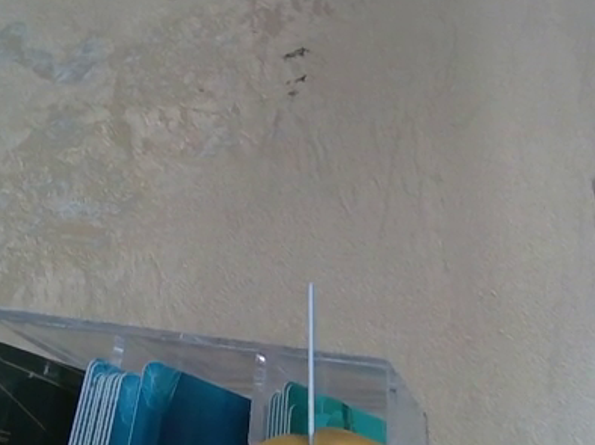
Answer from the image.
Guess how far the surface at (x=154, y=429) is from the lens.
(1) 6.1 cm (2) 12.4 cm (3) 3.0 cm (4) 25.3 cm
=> 2
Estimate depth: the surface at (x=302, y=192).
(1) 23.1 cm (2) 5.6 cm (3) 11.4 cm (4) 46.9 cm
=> 1
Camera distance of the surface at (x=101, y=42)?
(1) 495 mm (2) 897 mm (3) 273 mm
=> 3
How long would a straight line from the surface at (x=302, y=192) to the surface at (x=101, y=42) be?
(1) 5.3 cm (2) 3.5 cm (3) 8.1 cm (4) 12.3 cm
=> 4
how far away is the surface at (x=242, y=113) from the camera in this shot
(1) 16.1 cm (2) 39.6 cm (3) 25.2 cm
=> 3
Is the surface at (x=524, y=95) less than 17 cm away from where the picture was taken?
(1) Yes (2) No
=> 2
